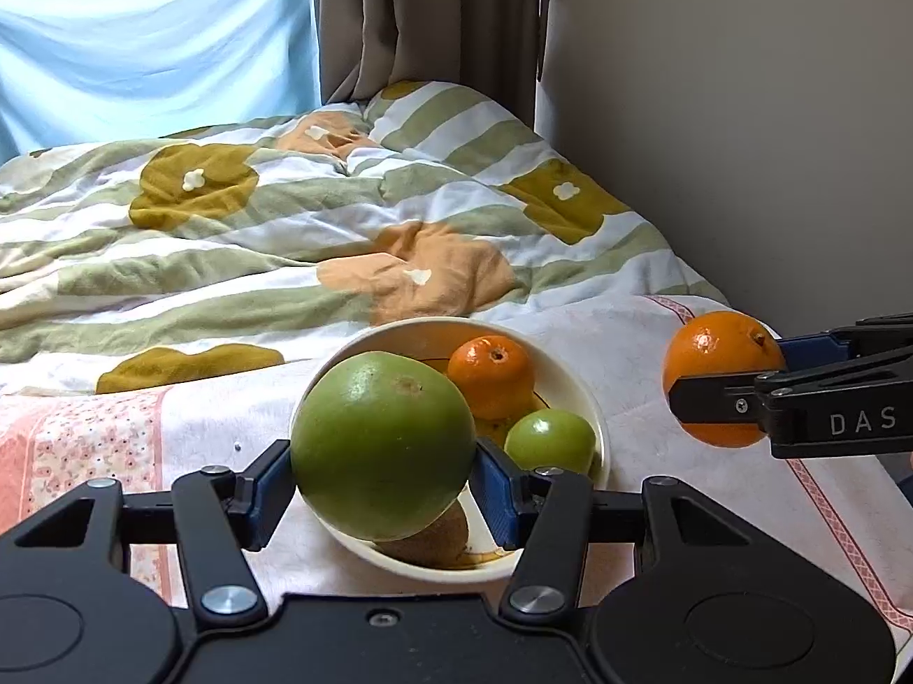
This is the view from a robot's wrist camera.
Question: A graduated filter darkens the photo progressively toward its bottom edge. Which of the brown kiwi or the small orange fruit seen at x=719, y=340 gets darkened more?
(A) the brown kiwi
(B) the small orange fruit
Answer: A

Question: If a robot misplaced the large green fruit seen at x=382, y=438 onto the smaller green fruit seen at x=544, y=438's location, which direction in the image fixes it, left or right?
(A) left
(B) right
Answer: A

Question: If a scanner read this picture from top to bottom, which of the smaller green fruit seen at x=544, y=438 or the brown kiwi would get scanned first?
(A) the smaller green fruit
(B) the brown kiwi
Answer: A

Question: Suppose the small orange fruit seen at x=719, y=340 and the smaller green fruit seen at x=544, y=438 switched positions. On which side of the small orange fruit seen at x=719, y=340 would the smaller green fruit seen at x=544, y=438 then be, right or left?
(A) right
(B) left
Answer: A

Question: To protect a centred gripper from the small orange fruit seen at x=719, y=340, on which side should a bumper pad go, right or left?
(A) left
(B) right
Answer: B

Question: Is `depth(the brown kiwi) - depth(the large green fruit seen at x=382, y=438)` positive or negative?
(A) negative
(B) positive
Answer: B

